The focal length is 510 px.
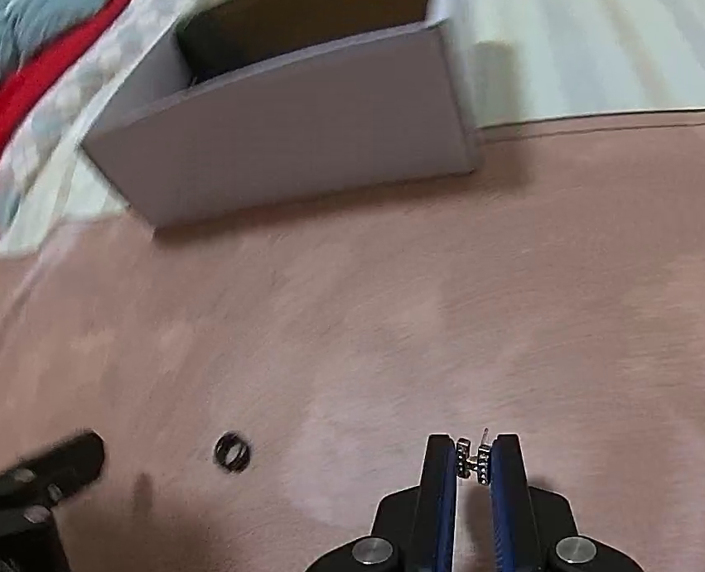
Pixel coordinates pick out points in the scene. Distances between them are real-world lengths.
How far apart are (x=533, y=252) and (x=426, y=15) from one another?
0.168 m

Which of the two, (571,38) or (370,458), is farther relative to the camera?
(571,38)

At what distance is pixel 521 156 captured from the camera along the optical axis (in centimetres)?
20.1

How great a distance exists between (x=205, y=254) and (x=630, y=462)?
7.88 inches

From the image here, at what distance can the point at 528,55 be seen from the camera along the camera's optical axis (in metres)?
0.244

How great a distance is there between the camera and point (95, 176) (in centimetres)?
34.5

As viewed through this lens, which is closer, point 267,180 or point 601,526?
point 601,526

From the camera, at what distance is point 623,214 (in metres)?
0.167

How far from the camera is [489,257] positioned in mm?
178

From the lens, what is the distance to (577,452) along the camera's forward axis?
0.421ft

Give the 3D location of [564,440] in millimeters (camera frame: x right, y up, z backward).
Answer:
(59, -44, -132)

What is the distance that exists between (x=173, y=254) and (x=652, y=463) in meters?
0.228

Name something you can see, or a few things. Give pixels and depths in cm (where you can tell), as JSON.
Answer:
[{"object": "dark ring", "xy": [230, 451]}, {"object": "pink bench", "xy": [641, 287], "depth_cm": 14.8}, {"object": "tiny earring", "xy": [475, 458]}]

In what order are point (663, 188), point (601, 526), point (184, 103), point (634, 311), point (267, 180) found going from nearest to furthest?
point (601, 526)
point (634, 311)
point (663, 188)
point (184, 103)
point (267, 180)

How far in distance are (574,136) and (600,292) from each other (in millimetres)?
81

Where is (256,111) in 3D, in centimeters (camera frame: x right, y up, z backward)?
(-4.1, 6.9, -19.4)

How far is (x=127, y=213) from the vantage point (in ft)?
0.962

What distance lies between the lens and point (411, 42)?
159 millimetres
